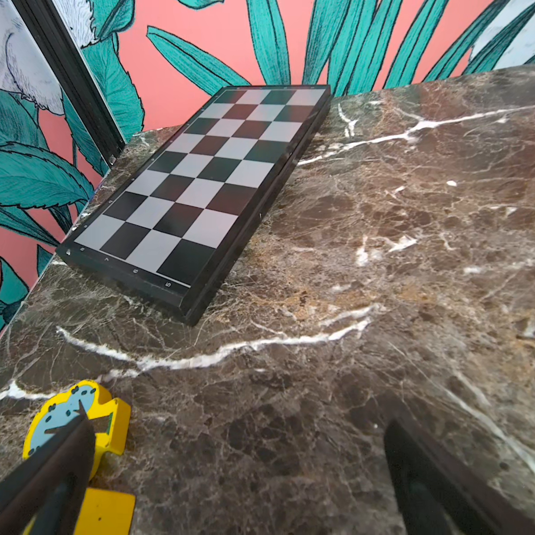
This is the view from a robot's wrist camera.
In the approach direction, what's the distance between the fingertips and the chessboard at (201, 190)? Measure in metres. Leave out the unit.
0.187
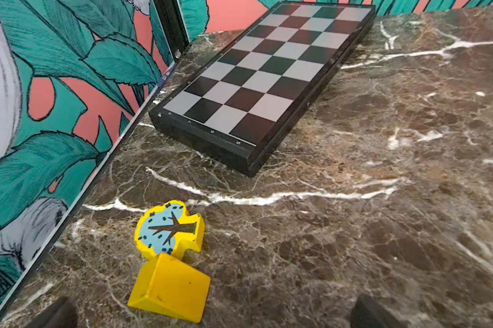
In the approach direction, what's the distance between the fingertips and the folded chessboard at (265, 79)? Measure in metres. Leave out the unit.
0.244
